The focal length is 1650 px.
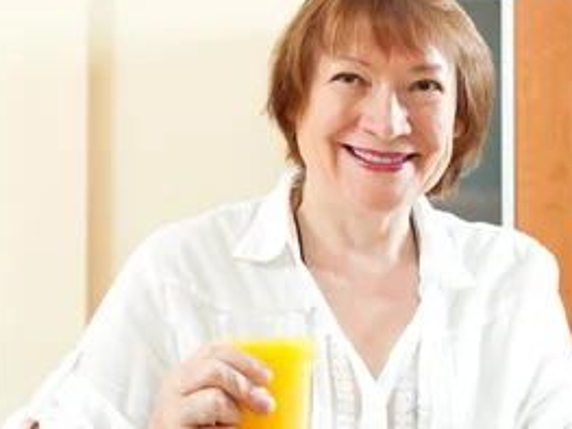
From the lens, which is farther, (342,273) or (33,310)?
(33,310)

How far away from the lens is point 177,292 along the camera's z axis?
215 centimetres

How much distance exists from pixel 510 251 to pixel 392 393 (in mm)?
333

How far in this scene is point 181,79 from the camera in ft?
13.3

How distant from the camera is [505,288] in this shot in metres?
2.29

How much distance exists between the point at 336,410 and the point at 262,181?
1926mm

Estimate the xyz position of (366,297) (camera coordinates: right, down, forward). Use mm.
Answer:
(109, 112, 2241)

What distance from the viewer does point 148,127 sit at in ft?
13.2

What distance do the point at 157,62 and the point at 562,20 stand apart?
1.00 m

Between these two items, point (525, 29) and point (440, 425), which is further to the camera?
point (525, 29)

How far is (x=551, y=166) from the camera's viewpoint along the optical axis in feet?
12.0

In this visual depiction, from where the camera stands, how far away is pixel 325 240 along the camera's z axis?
2.28 m

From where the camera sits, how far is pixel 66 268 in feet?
13.0

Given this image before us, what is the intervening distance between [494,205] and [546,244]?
0.48ft

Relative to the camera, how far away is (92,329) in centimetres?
213

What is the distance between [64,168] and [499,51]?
3.53 ft

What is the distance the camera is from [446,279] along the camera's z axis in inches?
88.9

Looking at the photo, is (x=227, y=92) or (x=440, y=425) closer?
(x=440, y=425)

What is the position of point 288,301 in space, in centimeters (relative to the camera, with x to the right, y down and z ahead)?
(0, 11, 218)

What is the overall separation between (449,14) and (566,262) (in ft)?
4.99

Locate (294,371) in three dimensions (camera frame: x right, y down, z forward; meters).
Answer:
(0.01, 0.13, 1.38)
